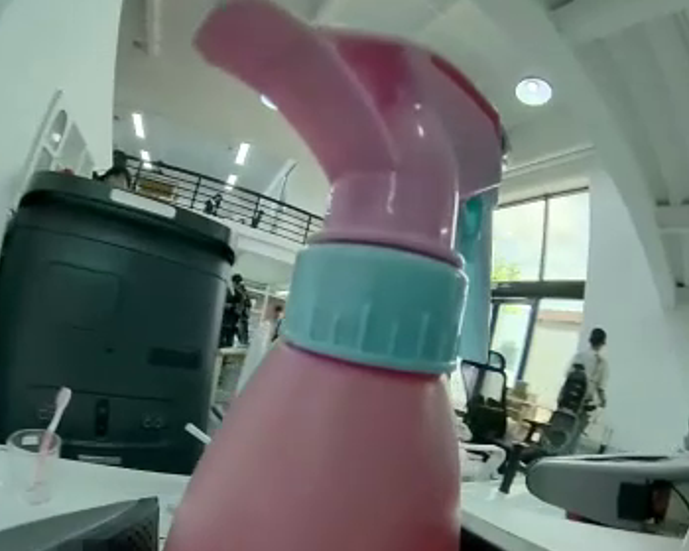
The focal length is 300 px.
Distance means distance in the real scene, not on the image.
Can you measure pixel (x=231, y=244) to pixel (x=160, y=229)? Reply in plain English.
My estimate is 17.2 centimeters.
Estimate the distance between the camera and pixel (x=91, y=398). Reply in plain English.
44.0 centimeters from the camera.
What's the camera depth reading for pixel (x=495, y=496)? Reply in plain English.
Maybe 77.5 centimeters.
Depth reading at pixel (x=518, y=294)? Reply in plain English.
I'd estimate 529.5 centimeters.
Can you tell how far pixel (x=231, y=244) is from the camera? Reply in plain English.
Somewhere near 69.0 centimeters.
